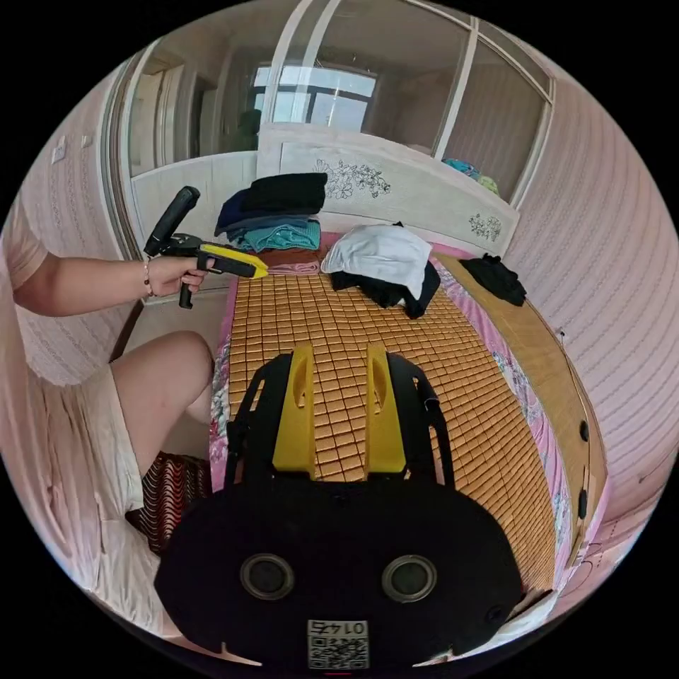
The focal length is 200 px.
If you stretched a string from the surface at (482, 191) straight to the surface at (434, 381), how long would it be? Use centimeters. Reply in plain English.

The vector from the surface at (482, 191) to the surface at (434, 381) has a length of 135 cm.

Given 90 cm, is the surface at (278, 186) nearer the camera than that? Write 1 for yes and 0 for no.

1

Relative to the camera, is the surface at (434, 381) nearer than the surface at (222, 380)? Write 1 for yes and 0 for no.

0

Estimate, in the real 3D scene, the distance from the surface at (222, 380) to the surface at (506, 359). Use centimeters. Reply in plain English.

The estimated distance from the surface at (506, 359) to the surface at (222, 380) is 98 cm.

Would you say the surface at (434, 337) sits under 34 cm away from the camera? Write 1 for yes and 0 for no.

0

which of the surface at (482, 191) and the surface at (506, 359) does the camera see from farther away
Reply in plain English.

In terms of distance to the camera, between the surface at (482, 191) and the surface at (506, 359) the larger belongs to the surface at (482, 191).

Please determine how far apart the surface at (434, 337) and the surface at (278, 186) are. Use centimeters. Reply in plain English.

The actual distance between the surface at (434, 337) and the surface at (278, 186) is close to 70 cm.

